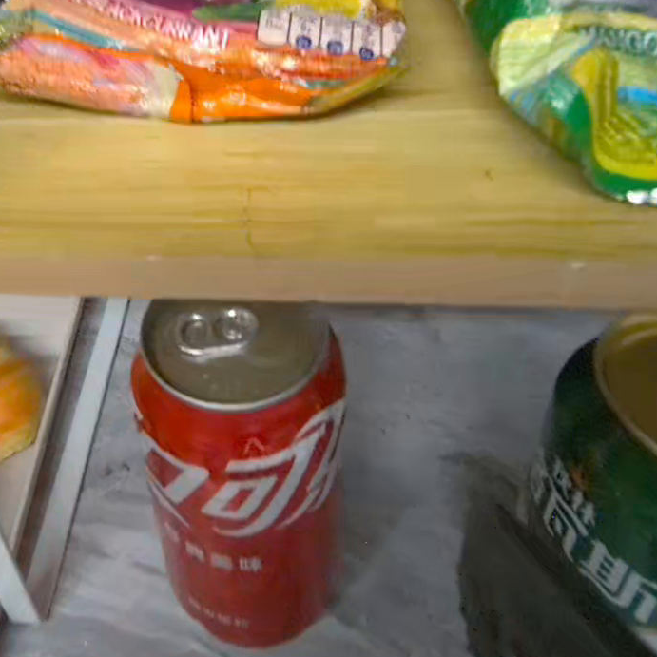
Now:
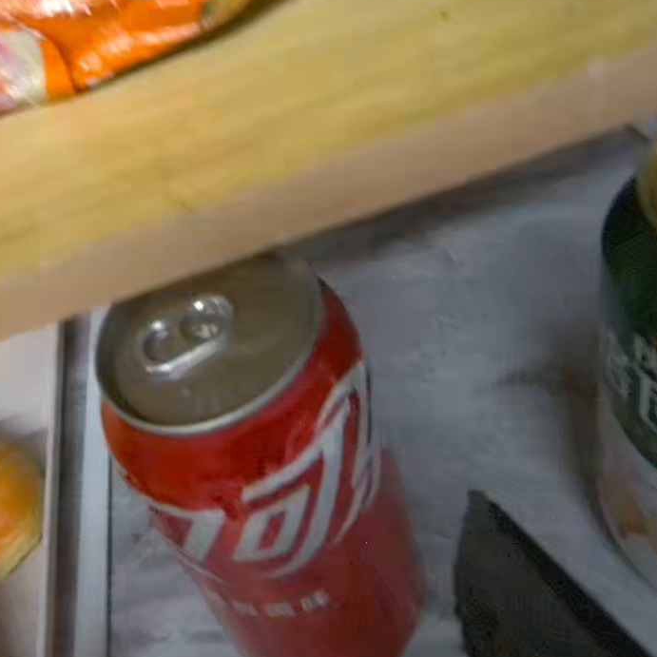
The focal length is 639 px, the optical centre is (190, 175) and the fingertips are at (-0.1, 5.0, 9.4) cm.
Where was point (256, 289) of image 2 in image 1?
[278, 316]
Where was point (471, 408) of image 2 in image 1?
[415, 467]
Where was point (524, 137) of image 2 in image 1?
[510, 292]
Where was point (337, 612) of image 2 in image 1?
[262, 581]
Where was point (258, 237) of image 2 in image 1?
[302, 292]
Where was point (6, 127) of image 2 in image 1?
[128, 127]
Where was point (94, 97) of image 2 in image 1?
[204, 130]
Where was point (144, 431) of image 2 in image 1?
[166, 391]
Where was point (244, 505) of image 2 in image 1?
[225, 473]
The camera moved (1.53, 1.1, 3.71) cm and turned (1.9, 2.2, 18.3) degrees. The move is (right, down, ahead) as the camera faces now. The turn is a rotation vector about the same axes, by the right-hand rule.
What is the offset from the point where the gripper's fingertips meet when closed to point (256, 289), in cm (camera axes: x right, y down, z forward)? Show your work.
In image 1: (278, 316)
Lens distortion: small
Corrected for the turn = (278, 316) rotated by (-1.9, -2.2, -18.3) degrees = (297, 306)
Shift in x = 297 − 256 = 41 px
Pixels from centre = 297 − 190 = 107 px
Depth = (focal length × move right − pixels from centre × move ahead) / shift = (639 × 1.53 − 107 × 3.71) / 41 = (977.67 − 396.97) / 41 = 580.7 / 41 = 14.2 cm
Right of the camera = (x − centre x) × depth / focal length = (256 − 190) × 14.2 / 639 = 1.5 cm
Down from the camera = (y − centre y) × depth / focal length = (289 − 175) × 14.2 / 639 = 2.5 cm
From the fingertips = (right, down, depth) − fingertips = (1.5, 2.5, 14.2) − (-0.1, 5.0, 9.4) = (1.6, -2.5, 4.8) cm
Between the fingers? no
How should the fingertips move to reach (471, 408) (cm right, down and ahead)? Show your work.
In image 1: (415, 467)
Lens distortion: small
Corrected for the turn = (415, 467) rotated by (-1.9, -2.2, -18.3) degrees = (474, 406)
Shift in x = 474 − 471 = 3 px, too small to triangulate
Estimated depth ≈ 23.2 cm
Right of the camera ≈ 10.3 cm
Down from the camera ≈ 8.0 cm
From the fingertips = (right, down, depth) − fingertips = (10.3, 8.0, 23.2) − (-0.1, 5.0, 9.4) = (10.4, 3.0, 13.8) cm
Between the fingers? no
